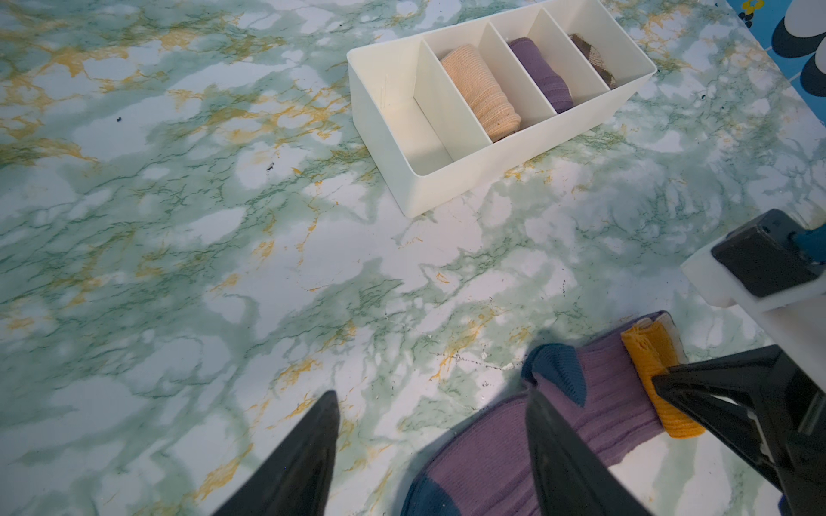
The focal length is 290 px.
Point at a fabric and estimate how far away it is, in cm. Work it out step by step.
Pixel: (546, 78)
Edge pixels: (517, 38), (569, 109)
Size in pixels = √((569 − 517)² + (109 − 38)²) = 88 px
True size ≈ 8.8 cm
Distance from the camera = focal length × true size / size in pixels = 290 × 8.8 / 88 = 29.0 cm
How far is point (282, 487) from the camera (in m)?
0.061
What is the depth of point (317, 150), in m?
0.271
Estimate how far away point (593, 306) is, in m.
0.272
